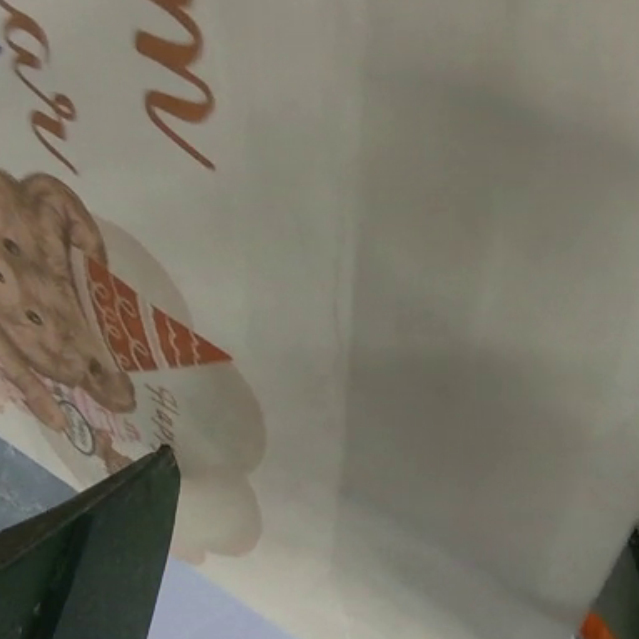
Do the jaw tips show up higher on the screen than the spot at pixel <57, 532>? yes
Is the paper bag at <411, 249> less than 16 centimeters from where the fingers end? yes
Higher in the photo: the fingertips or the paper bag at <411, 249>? the paper bag at <411, 249>
